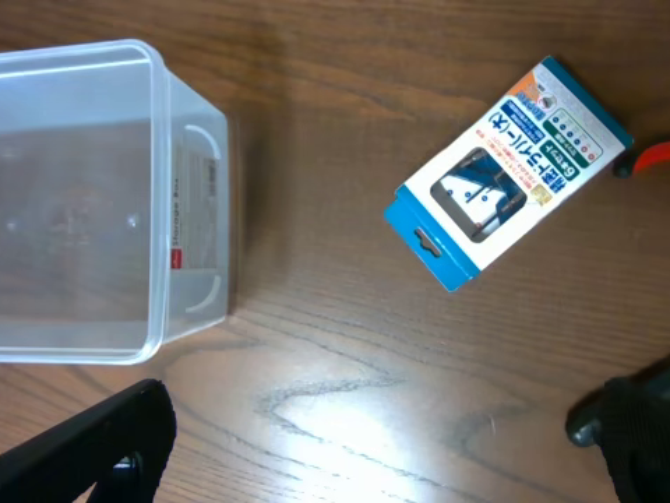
**Facing the same way as the lens, would the box @ (x=546, y=139) be off to your left or right?**
Right.

**Would the box @ (x=546, y=139) be cut away before the middle if you cropped the photo bit by bit from its left side?**
No.

